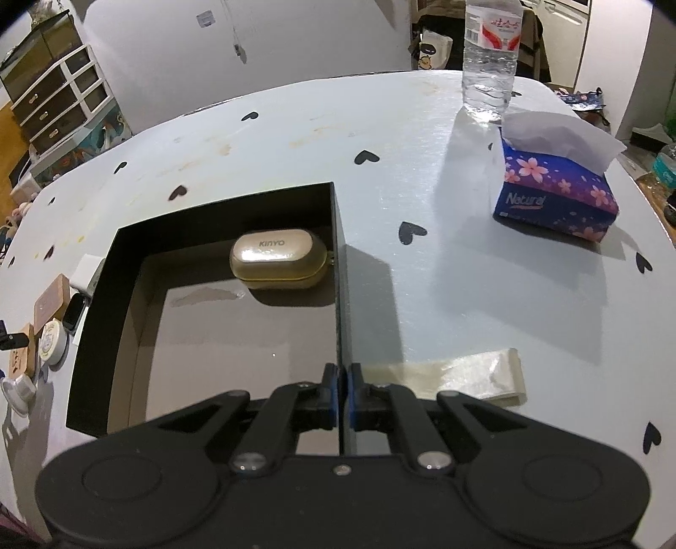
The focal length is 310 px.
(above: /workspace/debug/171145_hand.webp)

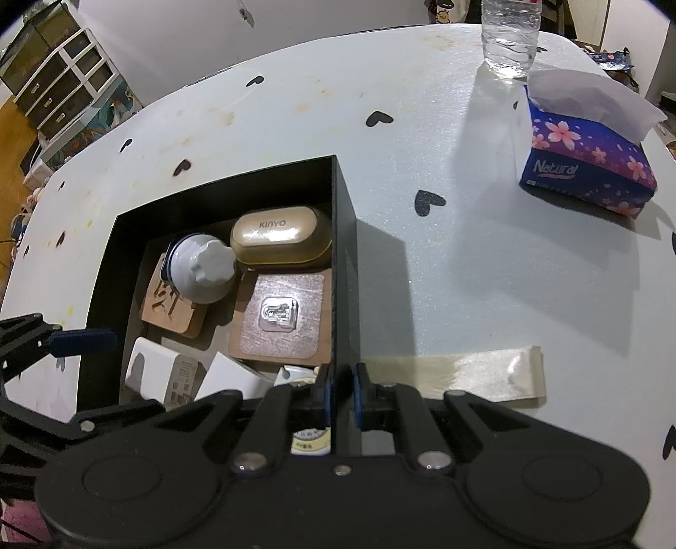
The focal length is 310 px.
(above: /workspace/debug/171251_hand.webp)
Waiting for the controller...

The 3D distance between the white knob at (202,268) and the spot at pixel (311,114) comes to 21.3 centimetres.
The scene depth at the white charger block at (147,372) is 19.1 centimetres.
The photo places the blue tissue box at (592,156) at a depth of 15.1 centimetres.
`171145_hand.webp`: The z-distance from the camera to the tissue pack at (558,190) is 19.9 centimetres.
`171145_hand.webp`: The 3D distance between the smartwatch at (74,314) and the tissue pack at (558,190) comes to 48.6 centimetres.
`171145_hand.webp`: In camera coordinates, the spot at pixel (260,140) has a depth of 36.1 centimetres.
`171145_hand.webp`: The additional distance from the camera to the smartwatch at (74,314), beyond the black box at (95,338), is 7.2 centimetres.
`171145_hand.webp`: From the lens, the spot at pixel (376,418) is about 8.6 centimetres away.
